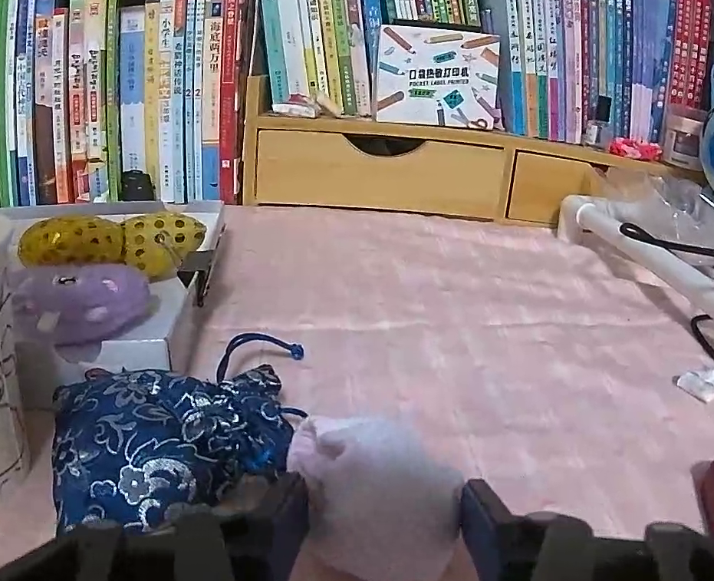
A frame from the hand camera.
(1) Judging from the image, how far is the lilac pouch at 383,499 from the blue floral bag at 161,445? No need to be exact.
Solution: approx 8 cm
(2) does the blue floral bag at 161,445 sit closer to the lens than the purple plush at 84,303 does
Solution: yes
(3) which one closer to camera, the surface at 169,377 or the surface at 64,280?
Solution: The surface at 169,377 is closest.
(4) Depth to the lilac pouch at 383,499, please. No need to be exact.
Solution: Approximately 12 cm.
